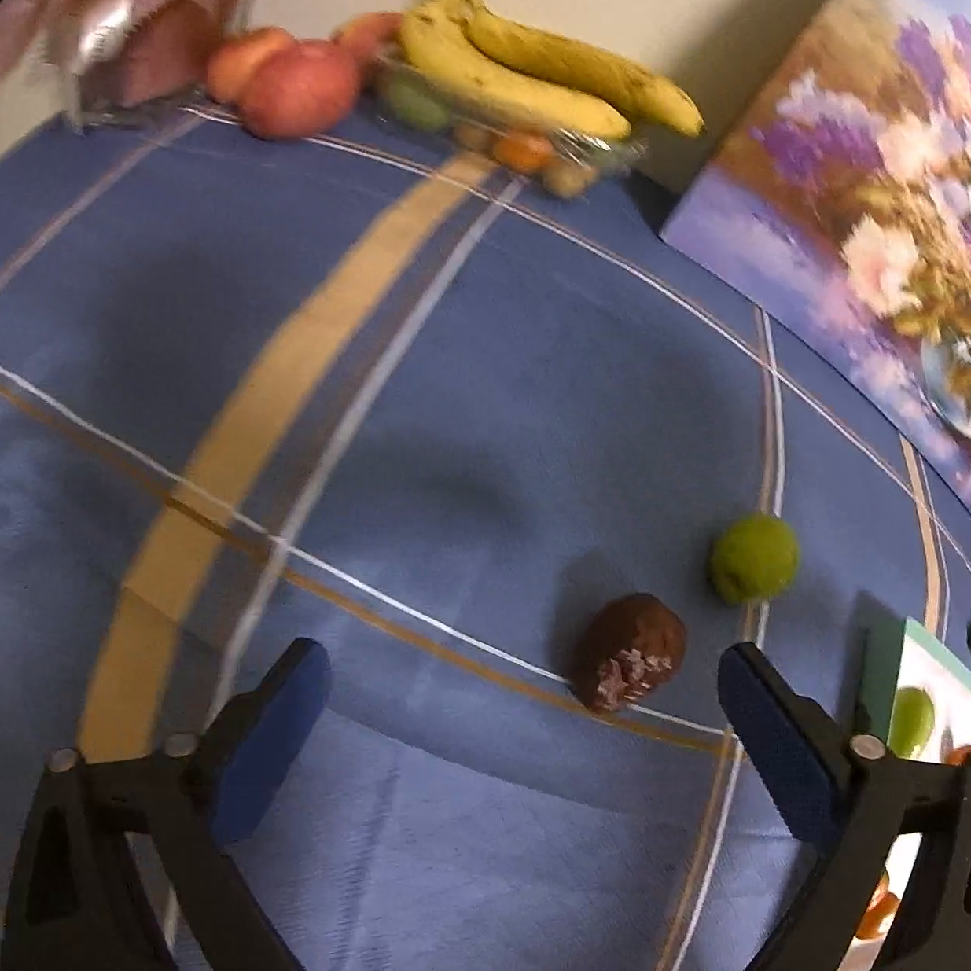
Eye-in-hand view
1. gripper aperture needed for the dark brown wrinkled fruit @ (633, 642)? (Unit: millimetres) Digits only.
43
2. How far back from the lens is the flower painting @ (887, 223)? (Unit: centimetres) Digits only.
22.3
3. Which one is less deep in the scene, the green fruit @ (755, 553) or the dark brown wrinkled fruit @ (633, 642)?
dark brown wrinkled fruit
